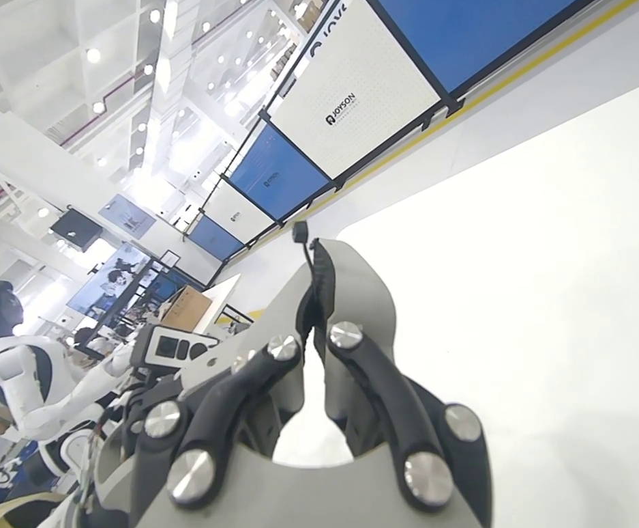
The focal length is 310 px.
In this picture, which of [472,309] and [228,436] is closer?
[228,436]

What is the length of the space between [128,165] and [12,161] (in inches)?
75.75

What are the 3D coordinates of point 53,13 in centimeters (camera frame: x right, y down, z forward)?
(-283.9, -269.3, 339.4)

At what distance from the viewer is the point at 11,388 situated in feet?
3.40

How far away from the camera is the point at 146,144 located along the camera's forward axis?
5304 millimetres

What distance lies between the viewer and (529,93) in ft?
5.49

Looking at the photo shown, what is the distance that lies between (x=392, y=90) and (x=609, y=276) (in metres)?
2.57

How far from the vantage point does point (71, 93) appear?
13.657 feet

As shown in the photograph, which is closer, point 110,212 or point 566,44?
point 566,44

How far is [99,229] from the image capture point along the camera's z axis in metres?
3.87

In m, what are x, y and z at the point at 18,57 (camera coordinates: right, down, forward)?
(-3.211, -2.215, 3.418)

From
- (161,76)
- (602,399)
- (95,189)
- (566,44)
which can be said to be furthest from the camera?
(161,76)

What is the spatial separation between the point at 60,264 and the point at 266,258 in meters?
2.99

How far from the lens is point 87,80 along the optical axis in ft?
13.67

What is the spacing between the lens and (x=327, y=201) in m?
3.42

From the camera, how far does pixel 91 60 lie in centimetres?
401.1

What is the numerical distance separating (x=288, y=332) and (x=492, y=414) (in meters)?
0.22

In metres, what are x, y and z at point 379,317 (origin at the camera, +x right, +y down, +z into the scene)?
(0.020, 0.018, 0.099)

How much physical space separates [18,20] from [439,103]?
13.860 feet

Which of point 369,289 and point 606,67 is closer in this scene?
point 369,289

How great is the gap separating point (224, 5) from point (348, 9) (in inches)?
158.50

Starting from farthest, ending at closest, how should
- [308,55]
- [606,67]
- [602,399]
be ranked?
1. [308,55]
2. [606,67]
3. [602,399]

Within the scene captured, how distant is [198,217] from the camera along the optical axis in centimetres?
480.3
